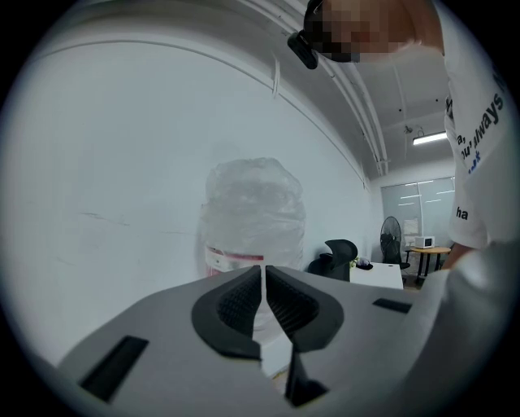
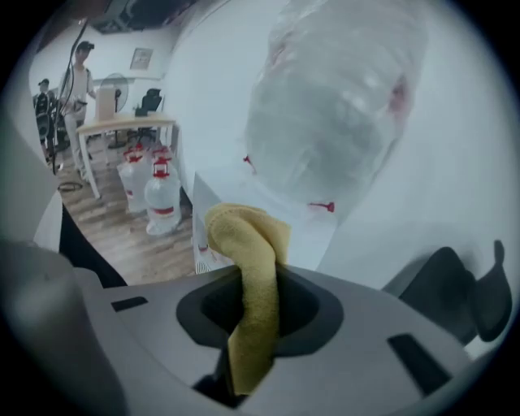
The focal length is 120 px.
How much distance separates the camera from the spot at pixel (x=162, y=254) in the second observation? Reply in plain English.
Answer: Estimated at 75.4 cm.
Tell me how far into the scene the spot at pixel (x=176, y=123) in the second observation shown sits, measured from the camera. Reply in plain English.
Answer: Roughly 107.6 cm from the viewpoint.
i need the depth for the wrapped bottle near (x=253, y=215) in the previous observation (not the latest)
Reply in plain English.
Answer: Roughly 20.4 cm from the viewpoint.
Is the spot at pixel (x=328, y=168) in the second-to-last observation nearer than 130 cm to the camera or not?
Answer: Yes
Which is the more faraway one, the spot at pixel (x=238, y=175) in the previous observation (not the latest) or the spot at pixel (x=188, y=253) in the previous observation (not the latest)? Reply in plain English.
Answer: That would be the spot at pixel (x=188, y=253) in the previous observation (not the latest).
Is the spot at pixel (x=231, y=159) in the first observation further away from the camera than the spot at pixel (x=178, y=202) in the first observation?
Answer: Yes
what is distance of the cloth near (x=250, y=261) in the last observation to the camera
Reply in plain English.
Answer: I'd estimate 9.0 cm.
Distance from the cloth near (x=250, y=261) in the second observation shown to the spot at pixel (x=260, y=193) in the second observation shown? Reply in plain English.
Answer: The distance is about 16.3 cm.
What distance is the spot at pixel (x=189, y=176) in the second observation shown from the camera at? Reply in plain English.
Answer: 105.9 cm.
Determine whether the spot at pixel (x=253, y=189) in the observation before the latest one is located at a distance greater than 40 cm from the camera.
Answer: No
